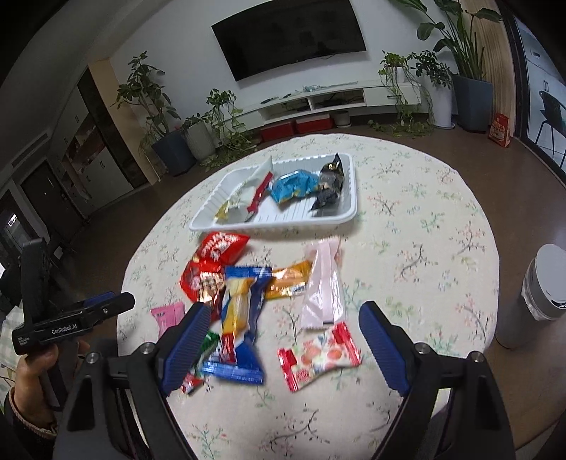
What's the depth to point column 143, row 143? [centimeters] Its depth is about 218.3 cm.
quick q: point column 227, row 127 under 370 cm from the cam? Yes.
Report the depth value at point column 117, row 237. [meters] 1.911 m from the camera.
